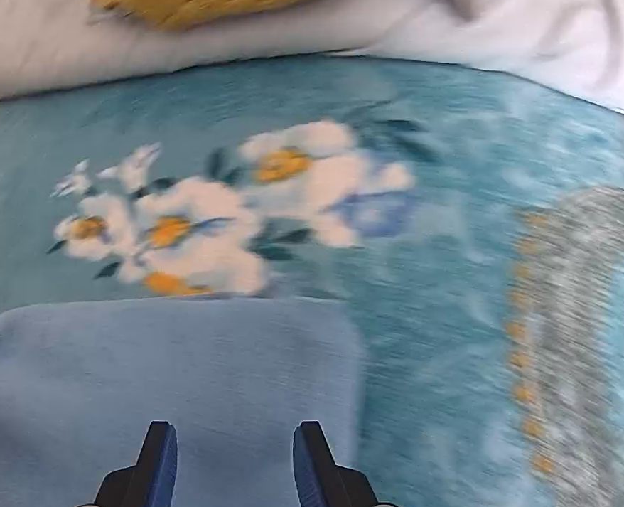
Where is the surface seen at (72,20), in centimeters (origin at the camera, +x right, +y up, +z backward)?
(-18.4, 20.5, -28.7)

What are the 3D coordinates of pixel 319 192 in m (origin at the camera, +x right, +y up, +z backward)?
(0.004, 0.032, -0.229)

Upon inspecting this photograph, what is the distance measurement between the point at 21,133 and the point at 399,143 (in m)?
0.314

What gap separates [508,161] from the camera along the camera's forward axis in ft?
0.711

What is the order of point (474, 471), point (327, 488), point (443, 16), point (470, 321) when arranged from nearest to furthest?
point (327, 488) < point (474, 471) < point (470, 321) < point (443, 16)

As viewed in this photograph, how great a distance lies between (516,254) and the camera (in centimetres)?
19.6

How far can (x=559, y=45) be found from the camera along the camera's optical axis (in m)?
0.212

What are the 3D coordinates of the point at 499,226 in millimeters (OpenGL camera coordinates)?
(93, 16, -203)

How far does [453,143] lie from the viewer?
0.743 ft

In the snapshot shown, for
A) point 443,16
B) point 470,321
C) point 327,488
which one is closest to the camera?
point 327,488

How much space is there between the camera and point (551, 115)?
0.736ft

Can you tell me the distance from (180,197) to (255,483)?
0.548 ft

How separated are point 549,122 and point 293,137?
0.153 metres

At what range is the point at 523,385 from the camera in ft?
0.560

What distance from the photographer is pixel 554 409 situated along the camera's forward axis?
164 mm

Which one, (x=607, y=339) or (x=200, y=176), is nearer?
(x=607, y=339)

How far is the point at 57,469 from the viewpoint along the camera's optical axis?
140 millimetres

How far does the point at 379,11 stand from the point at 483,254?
15.3 centimetres

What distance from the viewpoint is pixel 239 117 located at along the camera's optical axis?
0.263 metres

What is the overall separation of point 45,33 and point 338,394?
1.188 ft

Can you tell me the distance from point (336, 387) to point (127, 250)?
0.493ft

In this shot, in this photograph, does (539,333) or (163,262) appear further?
(163,262)

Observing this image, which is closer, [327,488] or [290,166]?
[327,488]
